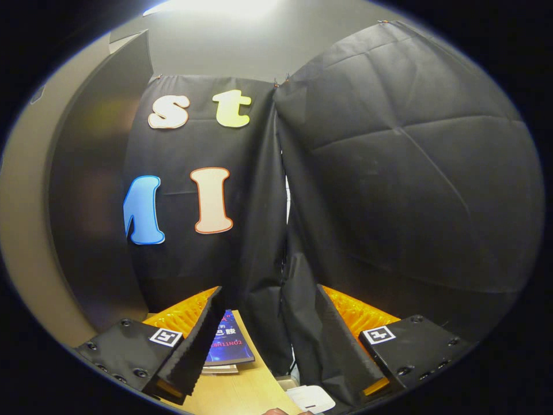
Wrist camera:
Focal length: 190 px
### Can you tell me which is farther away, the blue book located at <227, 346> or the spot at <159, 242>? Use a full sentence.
Measured from the camera, the farther of the blue book located at <227, 346> and the spot at <159, 242> is the spot at <159, 242>.

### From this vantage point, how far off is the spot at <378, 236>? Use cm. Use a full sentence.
The distance from the camera to the spot at <378, 236> is 39.7 cm.

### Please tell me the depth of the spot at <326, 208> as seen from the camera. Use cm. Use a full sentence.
From the viewpoint of this photo, the spot at <326, 208> is 58.1 cm away.

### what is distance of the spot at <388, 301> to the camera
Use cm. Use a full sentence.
The spot at <388, 301> appears at a camera distance of 34.7 cm.

